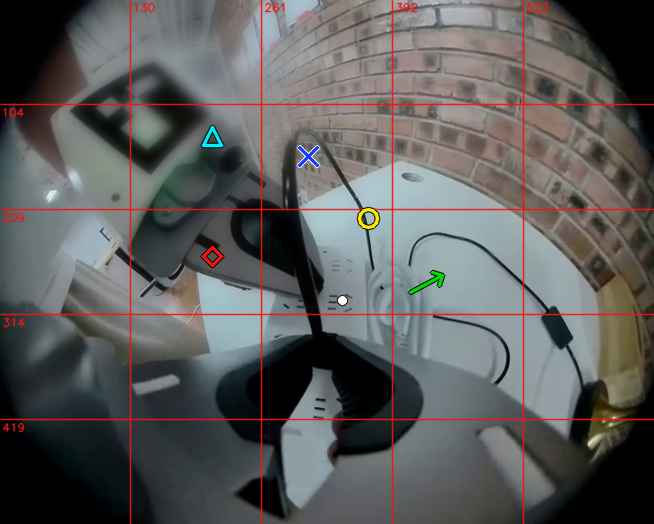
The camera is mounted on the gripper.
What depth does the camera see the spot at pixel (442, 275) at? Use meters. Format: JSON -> {"result_m": 0.168}
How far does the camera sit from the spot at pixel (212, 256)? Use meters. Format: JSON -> {"result_m": 0.078}
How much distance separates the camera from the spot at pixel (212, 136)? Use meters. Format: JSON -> {"result_m": 0.056}
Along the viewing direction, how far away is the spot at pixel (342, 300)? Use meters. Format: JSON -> {"result_m": 0.138}
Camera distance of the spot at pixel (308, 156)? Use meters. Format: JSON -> {"result_m": 0.779}
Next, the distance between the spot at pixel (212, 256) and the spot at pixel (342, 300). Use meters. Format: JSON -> {"result_m": 0.109}
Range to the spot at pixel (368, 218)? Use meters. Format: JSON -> {"result_m": 0.253}
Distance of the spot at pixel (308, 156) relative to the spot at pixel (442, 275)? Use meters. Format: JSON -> {"result_m": 0.898}
